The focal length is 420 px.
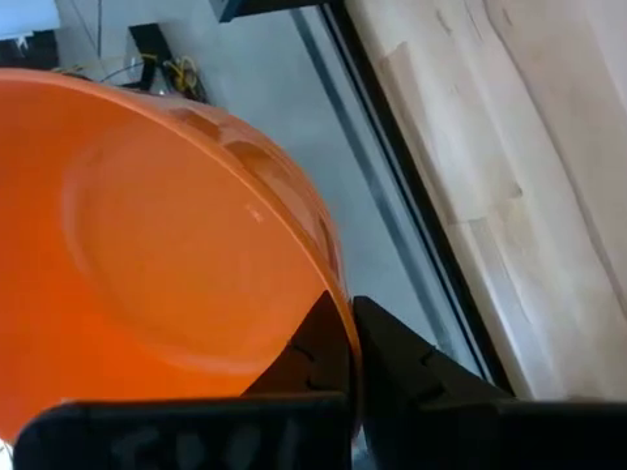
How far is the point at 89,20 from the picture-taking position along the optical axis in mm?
4039

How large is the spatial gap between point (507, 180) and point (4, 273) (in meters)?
0.336

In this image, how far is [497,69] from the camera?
12.35 inches

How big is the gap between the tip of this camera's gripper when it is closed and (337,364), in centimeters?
4.2

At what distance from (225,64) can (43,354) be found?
2.589 meters

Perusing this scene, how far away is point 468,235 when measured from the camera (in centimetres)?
39.8

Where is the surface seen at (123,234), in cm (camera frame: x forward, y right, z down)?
(13.6, -6.1, 0.0)

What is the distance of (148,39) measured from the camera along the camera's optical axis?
9.746 ft

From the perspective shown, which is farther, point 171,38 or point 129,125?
point 171,38

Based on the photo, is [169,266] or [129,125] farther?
[169,266]

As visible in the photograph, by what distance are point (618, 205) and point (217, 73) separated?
2641 mm

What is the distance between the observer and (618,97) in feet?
0.847

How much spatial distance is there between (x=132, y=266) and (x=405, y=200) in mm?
323

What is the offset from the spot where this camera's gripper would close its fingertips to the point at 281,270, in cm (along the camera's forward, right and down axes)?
(1.6, -2.0, -1.0)

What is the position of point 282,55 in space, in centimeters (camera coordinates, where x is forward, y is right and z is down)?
(198.4, -14.4, -84.1)

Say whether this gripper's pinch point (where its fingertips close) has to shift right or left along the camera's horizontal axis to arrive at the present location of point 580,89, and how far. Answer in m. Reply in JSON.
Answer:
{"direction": "right", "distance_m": 0.164}

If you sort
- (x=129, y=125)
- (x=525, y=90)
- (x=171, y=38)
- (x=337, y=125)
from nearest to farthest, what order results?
(x=129, y=125), (x=525, y=90), (x=337, y=125), (x=171, y=38)

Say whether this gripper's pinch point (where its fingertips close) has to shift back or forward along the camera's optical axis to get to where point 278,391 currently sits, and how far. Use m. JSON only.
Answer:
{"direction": "back", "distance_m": 0.048}

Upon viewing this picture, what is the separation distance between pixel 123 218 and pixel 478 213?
0.322 metres

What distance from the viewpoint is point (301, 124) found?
2.079 meters

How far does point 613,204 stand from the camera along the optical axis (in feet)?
0.933

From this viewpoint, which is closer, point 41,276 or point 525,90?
point 41,276

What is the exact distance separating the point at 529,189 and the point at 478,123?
0.067 meters

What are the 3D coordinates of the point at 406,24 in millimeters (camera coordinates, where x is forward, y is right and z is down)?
(362, 80, -181)

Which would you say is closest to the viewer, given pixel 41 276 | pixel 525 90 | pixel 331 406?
pixel 331 406

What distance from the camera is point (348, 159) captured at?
188.7 centimetres

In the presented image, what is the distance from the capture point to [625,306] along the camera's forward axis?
0.304 m
